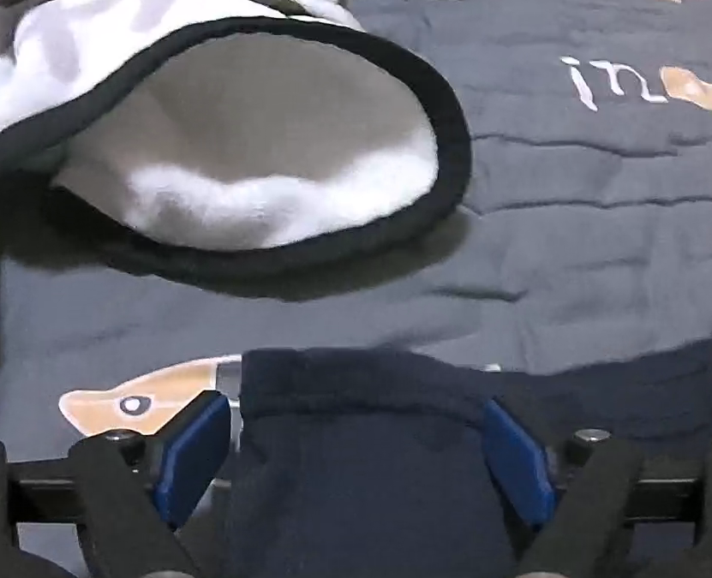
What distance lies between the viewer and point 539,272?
24.2 centimetres

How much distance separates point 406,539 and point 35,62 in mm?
185

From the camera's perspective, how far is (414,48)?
390 mm

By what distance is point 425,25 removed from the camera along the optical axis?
41.9 centimetres

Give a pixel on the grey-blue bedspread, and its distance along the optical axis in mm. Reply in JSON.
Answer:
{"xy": [640, 199], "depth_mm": 288}

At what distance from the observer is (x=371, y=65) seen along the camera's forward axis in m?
0.22

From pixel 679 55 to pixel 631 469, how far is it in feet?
1.54

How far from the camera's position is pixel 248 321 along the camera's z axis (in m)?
0.21

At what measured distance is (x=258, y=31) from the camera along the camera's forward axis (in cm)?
19.1

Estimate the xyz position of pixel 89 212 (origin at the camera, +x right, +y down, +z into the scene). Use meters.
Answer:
(-0.100, -0.028, 0.226)

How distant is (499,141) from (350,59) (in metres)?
0.12

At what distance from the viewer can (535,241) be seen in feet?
0.84

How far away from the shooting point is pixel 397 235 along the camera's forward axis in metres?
0.22

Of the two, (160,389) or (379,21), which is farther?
(379,21)

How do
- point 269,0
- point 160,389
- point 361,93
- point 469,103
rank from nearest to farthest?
point 160,389
point 361,93
point 269,0
point 469,103

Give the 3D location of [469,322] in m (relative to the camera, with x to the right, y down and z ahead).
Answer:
(0.039, 0.012, 0.221)

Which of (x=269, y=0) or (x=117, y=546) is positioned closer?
(x=117, y=546)

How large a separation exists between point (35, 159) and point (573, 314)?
20.6 centimetres
